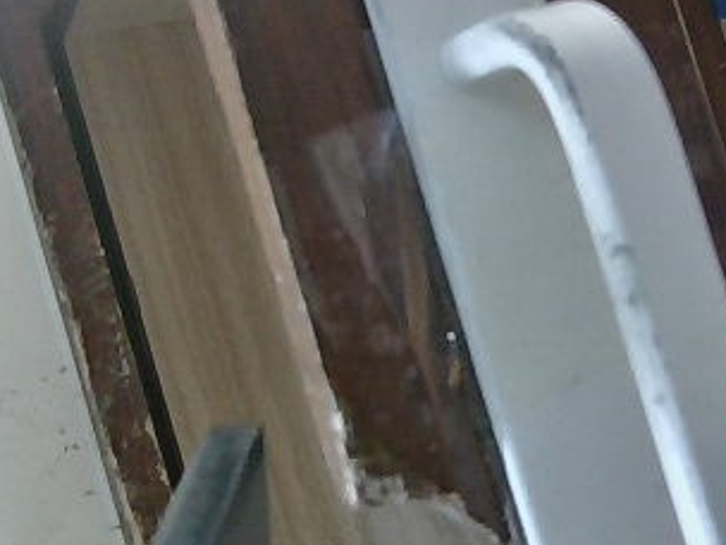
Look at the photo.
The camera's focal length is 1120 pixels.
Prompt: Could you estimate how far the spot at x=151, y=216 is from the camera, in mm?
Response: approx. 277 millimeters

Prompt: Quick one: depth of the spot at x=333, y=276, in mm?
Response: approx. 169 millimeters

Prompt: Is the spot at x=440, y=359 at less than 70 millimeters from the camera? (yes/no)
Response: no

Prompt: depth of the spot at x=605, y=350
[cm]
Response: approx. 16.2 centimeters

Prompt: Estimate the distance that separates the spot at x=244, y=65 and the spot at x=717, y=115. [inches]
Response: approx. 8.0 inches

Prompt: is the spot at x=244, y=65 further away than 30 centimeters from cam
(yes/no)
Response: no

